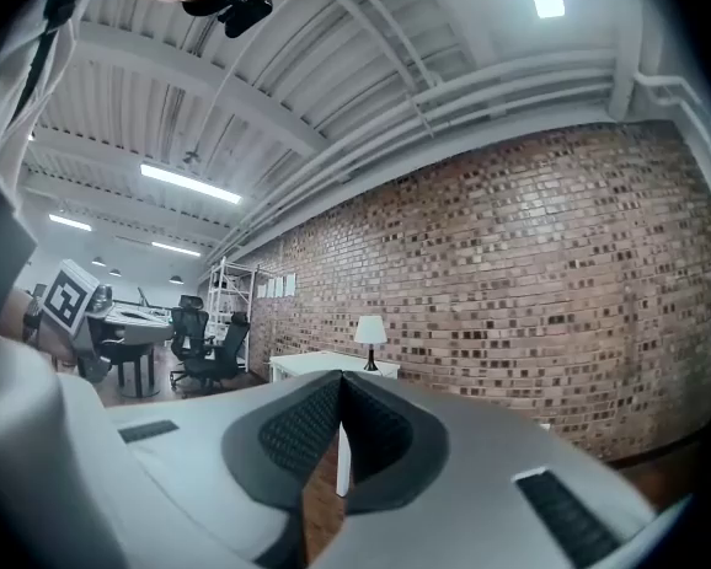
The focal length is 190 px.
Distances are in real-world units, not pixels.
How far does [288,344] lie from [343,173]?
6.543ft

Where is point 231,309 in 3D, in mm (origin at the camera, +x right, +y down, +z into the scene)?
(-2296, 484, 3027)

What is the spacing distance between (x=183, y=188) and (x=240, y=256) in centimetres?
188.0

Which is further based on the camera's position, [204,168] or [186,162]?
[204,168]

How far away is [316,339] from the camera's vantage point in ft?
5.981

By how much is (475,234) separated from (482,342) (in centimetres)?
67.7

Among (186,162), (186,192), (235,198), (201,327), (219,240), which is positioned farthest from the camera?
(219,240)

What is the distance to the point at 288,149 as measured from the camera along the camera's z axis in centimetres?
165.0

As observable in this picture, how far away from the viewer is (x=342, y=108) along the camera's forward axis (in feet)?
4.047

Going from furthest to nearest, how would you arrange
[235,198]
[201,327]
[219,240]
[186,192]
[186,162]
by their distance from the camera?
[219,240] > [186,192] > [201,327] > [235,198] > [186,162]

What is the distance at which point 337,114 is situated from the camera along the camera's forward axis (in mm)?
1296

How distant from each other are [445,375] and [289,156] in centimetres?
253.7

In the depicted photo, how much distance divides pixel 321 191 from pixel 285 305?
1520 mm

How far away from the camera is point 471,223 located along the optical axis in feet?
3.600

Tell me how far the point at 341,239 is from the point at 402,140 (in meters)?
1.046

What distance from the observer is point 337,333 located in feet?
5.476

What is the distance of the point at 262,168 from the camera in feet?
6.232

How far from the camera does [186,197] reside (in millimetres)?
2208

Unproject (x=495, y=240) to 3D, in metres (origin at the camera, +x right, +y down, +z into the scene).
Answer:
(0.879, -0.266, 1.001)

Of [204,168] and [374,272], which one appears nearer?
[374,272]

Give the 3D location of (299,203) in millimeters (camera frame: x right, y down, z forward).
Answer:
(-781, -1146, 2391)

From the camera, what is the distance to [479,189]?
3.523ft

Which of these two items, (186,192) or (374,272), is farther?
(186,192)
